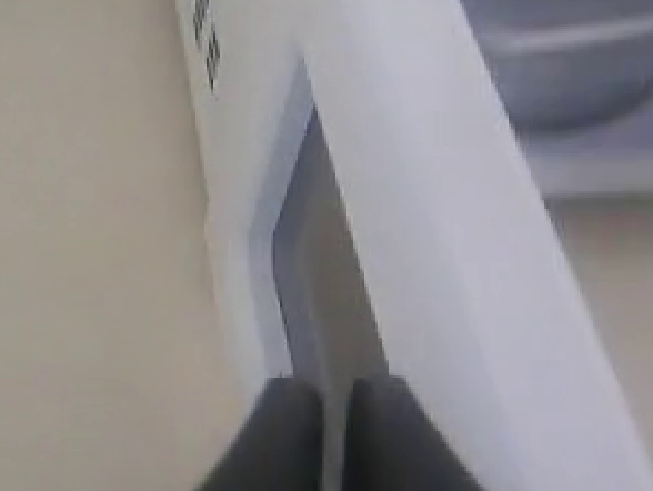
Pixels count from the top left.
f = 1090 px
Between point x=309, y=352 and point x=372, y=192, which is further from where the shot was taken?
point x=309, y=352
From the camera's point of view, which is nearer: point x=529, y=27 or point x=274, y=185?
point x=274, y=185
Estimate, in the real 3D scene, the distance from point x=309, y=352 to point x=172, y=121. [centimetres]
22.4 cm
Distance of point x=83, y=129 from the lens in centimetres?
58.3 cm
Estimate the distance between the camera and point x=174, y=187. [centimetres]
57.1 cm
